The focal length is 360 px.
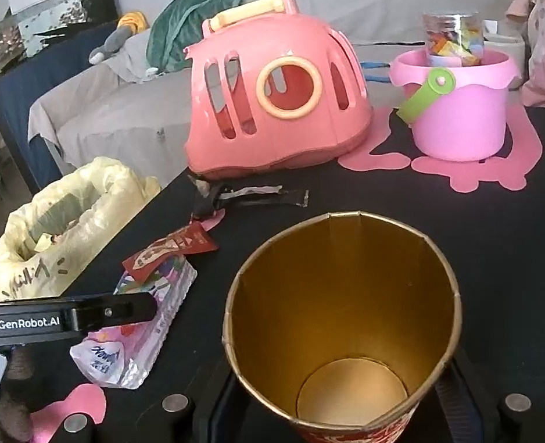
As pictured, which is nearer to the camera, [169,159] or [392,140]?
[392,140]

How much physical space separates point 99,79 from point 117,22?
53.7 centimetres

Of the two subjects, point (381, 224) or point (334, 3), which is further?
point (334, 3)

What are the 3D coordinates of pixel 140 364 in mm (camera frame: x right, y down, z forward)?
(-87, 87, 203)

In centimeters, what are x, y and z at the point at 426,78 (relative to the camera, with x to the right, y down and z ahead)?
(11.1, -11.0, 23.7)

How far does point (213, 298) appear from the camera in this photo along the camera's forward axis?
0.785 ft

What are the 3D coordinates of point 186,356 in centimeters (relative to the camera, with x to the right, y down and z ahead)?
(-5.5, 8.0, 20.4)

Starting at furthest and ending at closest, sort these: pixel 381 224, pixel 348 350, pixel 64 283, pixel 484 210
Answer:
pixel 64 283, pixel 484 210, pixel 348 350, pixel 381 224

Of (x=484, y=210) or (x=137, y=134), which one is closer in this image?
(x=484, y=210)

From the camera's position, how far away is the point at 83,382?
0.211 meters

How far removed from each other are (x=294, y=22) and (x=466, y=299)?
0.280 m

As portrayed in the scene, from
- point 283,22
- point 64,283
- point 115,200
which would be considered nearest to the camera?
point 283,22

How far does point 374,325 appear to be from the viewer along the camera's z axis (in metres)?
0.132

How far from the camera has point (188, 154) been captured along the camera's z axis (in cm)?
38.4

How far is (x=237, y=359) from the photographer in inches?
3.46

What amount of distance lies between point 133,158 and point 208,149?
96.3cm

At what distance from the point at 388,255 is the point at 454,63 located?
8.89 inches

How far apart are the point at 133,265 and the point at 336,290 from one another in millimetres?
180

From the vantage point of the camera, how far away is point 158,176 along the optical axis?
1.166 metres

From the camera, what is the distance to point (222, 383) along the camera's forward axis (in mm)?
84

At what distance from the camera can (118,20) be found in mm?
2012

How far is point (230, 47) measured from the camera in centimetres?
30.7

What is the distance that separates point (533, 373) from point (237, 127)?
0.305 m
